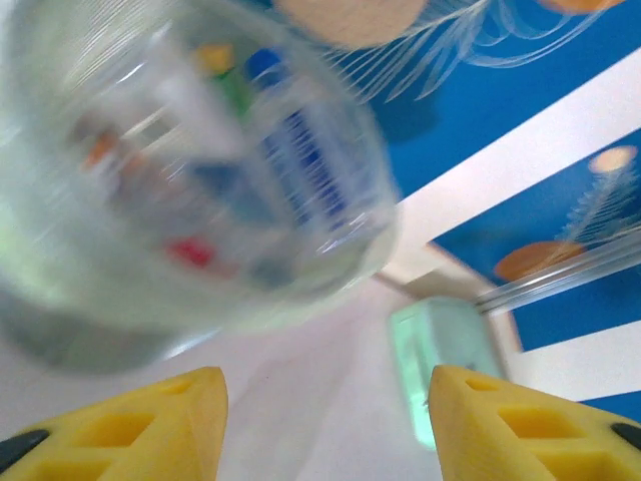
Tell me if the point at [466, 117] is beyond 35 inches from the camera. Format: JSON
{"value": false}
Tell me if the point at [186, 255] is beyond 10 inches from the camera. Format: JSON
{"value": false}
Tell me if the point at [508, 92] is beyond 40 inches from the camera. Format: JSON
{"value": false}
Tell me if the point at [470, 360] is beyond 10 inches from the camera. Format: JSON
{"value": true}
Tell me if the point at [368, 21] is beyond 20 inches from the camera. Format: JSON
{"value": false}
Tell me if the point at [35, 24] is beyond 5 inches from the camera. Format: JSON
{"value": true}
